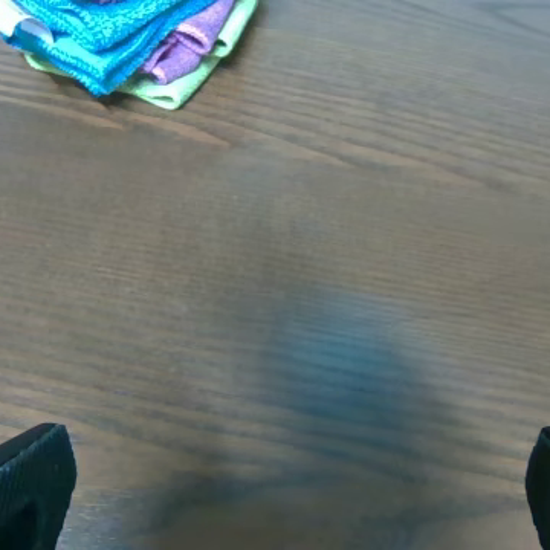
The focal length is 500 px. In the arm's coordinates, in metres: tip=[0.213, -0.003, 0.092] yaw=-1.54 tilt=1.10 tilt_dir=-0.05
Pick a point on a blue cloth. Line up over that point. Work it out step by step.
Blue cloth: at (101, 69)
Spot straight below the gripper: (249, 538)
Offset right in the picture ≈ -0.095 m
Offset up in the picture ≈ 0.212 m
Picture right, in the arm's axes = (cos(yaw), sin(yaw)) = (cos(-1.54), sin(-1.54)) = (0.031, -1.000)
Picture up, in the arm's axes = (-sin(yaw), cos(yaw)) = (1.000, 0.031)
Move = offset right * picture right + offset up * picture up = -0.095 * (0.031, -1.000) + 0.212 * (1.000, 0.031) = (0.209, 0.102) m
Target = tip + move = (0.213, -0.003) + (0.209, 0.102) = (0.422, 0.099) m
Distance to move = sqrt(0.209^2 + 0.102^2) = 0.233 m
Lined up to begin with (within 0.02 m)? 0.233 >= 0.02, so no
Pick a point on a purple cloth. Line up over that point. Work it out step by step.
Purple cloth: at (176, 58)
Spot straight below the gripper: (249, 538)
Offset right in the picture ≈ -0.061 m
Offset up in the picture ≈ 0.249 m
Picture right, in the arm's axes = (cos(yaw), sin(yaw)) = (cos(-1.54), sin(-1.54)) = (0.031, -1.000)
Picture up, in the arm's axes = (-sin(yaw), cos(yaw)) = (1.000, 0.031)
Move = offset right * picture right + offset up * picture up = -0.061 * (0.031, -1.000) + 0.249 * (1.000, 0.031) = (0.247, 0.069) m
Target = tip + move = (0.213, -0.003) + (0.247, 0.069) = (0.460, 0.066) m
Distance to move = sqrt(0.247^2 + 0.069^2) = 0.256 m
Lined up to begin with (within 0.02 m)? 0.256 >= 0.02, so no
